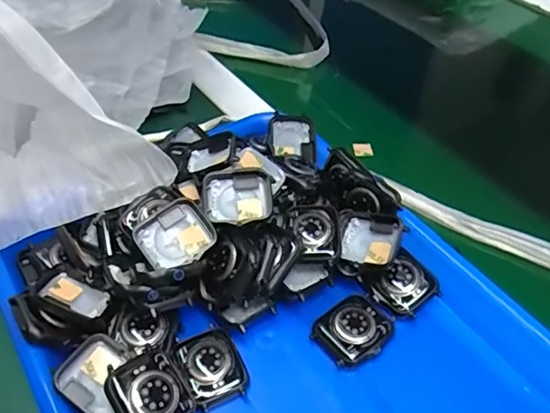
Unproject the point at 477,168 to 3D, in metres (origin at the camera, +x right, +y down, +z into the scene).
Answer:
(0.939, -0.178, 2.449)

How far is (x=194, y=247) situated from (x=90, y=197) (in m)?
0.075

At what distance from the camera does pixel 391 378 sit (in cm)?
30.6

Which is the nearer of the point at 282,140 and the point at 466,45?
the point at 282,140

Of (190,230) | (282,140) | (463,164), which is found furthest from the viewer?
(463,164)

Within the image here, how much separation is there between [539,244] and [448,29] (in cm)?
50.2

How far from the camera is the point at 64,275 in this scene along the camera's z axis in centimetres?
32.3

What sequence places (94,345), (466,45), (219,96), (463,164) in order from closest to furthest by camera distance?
(94,345)
(219,96)
(466,45)
(463,164)

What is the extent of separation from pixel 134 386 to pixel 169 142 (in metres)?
0.185

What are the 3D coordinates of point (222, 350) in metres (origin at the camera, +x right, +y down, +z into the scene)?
(-0.031, 0.083, 0.305)

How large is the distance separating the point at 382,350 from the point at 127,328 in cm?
15.1

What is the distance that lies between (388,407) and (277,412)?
2.46 inches

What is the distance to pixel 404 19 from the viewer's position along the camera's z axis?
1.014 metres

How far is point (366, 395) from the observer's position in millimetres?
300

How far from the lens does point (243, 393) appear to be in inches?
11.73

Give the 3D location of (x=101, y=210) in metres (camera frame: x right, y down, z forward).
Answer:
(-0.109, 0.002, 0.331)

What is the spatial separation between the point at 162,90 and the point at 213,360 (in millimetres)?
240

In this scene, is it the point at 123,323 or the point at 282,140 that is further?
the point at 282,140

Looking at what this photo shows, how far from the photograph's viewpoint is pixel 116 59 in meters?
0.408

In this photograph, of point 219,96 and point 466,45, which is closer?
point 219,96

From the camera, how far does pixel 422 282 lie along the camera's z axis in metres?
0.332

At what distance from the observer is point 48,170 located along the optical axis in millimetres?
332

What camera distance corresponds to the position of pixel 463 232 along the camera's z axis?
0.390m
